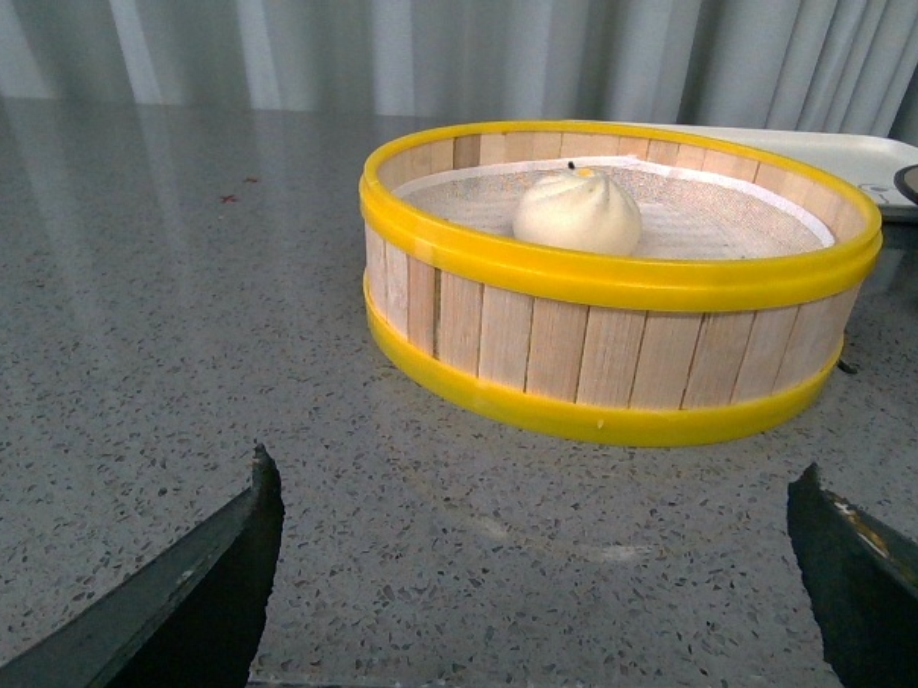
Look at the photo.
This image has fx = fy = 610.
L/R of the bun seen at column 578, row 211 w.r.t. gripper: right
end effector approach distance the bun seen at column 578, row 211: 18 centimeters
